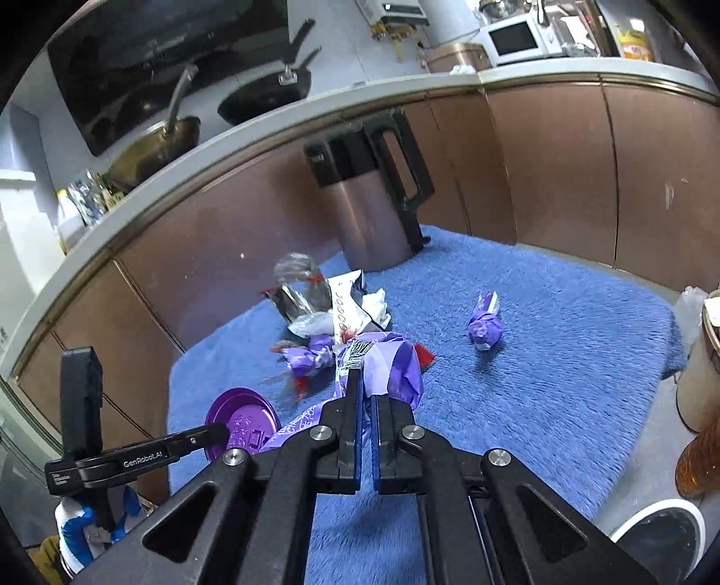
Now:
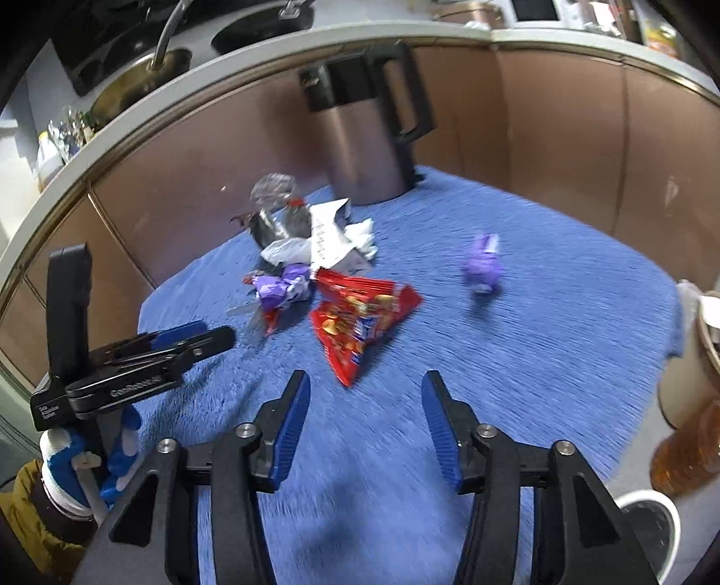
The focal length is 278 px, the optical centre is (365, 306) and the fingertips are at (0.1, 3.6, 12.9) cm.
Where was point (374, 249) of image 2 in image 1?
[388, 316]
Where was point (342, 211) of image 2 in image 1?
[357, 283]
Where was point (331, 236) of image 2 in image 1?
[350, 308]
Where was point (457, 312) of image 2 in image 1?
[465, 370]
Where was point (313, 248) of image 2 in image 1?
[335, 321]
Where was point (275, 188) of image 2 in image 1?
[296, 266]
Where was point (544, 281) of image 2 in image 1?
[543, 330]
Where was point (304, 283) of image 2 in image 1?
[329, 353]
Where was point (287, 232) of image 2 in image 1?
[310, 306]
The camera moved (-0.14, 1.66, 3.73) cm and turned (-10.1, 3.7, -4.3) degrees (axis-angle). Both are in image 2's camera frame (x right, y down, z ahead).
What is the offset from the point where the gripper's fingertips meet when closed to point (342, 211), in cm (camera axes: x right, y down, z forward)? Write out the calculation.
In image 1: (357, 283)
Lens distortion: too large to triangulate
Depth by eye ≈ 32.3 cm
Right of the camera ≈ -2.9 cm
Down from the camera ≈ -11.5 cm
From the fingertips = (right, down, depth) - fingertips = (-2.9, -11.5, 32.3) - (0.1, 3.6, 12.9) = (-3.0, -15.1, 19.4) cm
Would closing now pinch that exact spot? no
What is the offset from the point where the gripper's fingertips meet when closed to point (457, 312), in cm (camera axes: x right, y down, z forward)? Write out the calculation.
In image 1: (465, 370)
Lens distortion: too large to triangulate
Depth by eye ≈ 22.4 cm
Right of the camera ≈ 7.7 cm
Down from the camera ≈ 0.6 cm
From the fingertips = (right, down, depth) - fingertips = (7.7, 0.6, 22.4) - (0.1, 3.6, 12.9) = (7.6, -3.0, 9.5) cm
Would closing now pinch that exact spot? no
